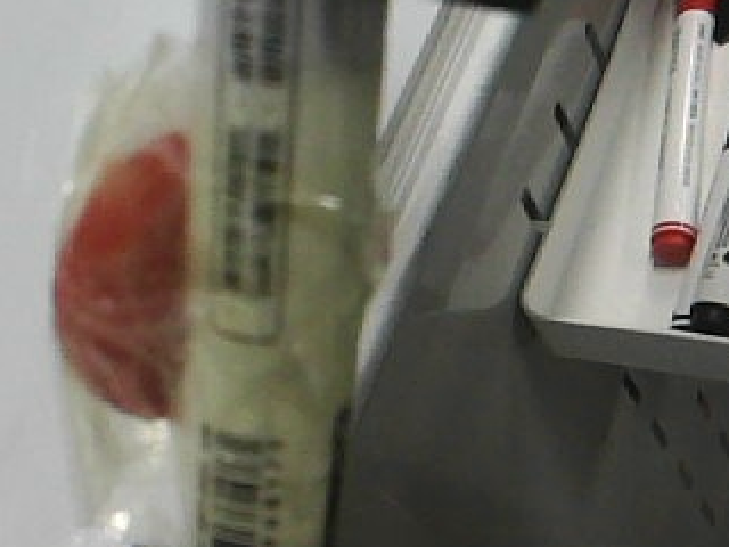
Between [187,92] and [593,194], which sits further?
[593,194]

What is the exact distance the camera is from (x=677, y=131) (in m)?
0.432

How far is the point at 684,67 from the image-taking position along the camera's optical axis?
1.482ft

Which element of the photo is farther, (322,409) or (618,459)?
(618,459)

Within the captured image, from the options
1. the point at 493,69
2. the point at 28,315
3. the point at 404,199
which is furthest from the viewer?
the point at 493,69

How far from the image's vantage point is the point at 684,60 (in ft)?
1.487

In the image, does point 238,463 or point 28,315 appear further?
point 28,315

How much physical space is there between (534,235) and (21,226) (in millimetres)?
231

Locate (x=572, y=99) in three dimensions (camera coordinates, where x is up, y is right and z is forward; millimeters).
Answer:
(65, 77, 435)

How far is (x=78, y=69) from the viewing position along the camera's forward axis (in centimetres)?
23.6

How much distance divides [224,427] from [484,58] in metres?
0.204

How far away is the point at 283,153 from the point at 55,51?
174 mm

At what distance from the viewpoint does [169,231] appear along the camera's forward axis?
0.087 metres

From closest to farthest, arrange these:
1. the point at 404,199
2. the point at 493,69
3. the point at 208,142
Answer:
the point at 208,142 < the point at 404,199 < the point at 493,69

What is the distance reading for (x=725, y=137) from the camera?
1.417ft

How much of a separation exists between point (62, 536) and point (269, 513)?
12.9cm

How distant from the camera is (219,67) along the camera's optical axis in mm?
76

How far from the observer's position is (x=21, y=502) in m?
0.203

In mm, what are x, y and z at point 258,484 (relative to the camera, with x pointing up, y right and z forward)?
(-16, -8, 86)

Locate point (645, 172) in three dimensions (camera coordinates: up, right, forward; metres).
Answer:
(0.038, 0.105, 0.438)

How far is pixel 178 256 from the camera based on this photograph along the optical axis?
0.088 meters

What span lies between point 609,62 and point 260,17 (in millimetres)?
398

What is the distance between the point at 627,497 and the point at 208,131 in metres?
0.446
